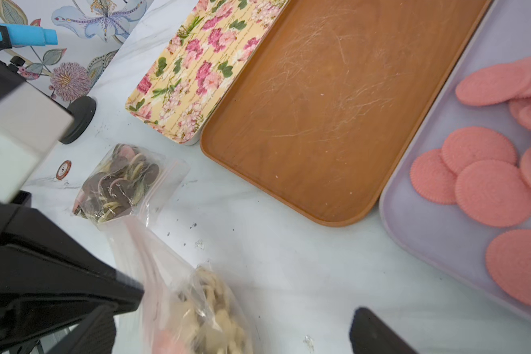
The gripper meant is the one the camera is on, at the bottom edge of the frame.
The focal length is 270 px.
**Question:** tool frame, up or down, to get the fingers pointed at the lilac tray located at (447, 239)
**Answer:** Shift down.

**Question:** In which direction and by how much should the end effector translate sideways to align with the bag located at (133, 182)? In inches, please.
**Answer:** It comes to 5.4 in left.

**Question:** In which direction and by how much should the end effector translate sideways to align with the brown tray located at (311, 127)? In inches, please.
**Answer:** It comes to 3.2 in right.

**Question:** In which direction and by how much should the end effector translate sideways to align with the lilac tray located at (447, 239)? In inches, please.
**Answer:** It comes to 5.9 in right.

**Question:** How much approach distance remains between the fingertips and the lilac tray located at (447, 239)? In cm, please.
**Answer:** 8.9 cm.

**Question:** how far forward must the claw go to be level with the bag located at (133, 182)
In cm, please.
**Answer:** 25.6 cm along the approach axis.

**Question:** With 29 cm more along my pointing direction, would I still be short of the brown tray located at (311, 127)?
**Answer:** No

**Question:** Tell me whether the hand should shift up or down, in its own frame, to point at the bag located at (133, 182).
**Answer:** It's down.

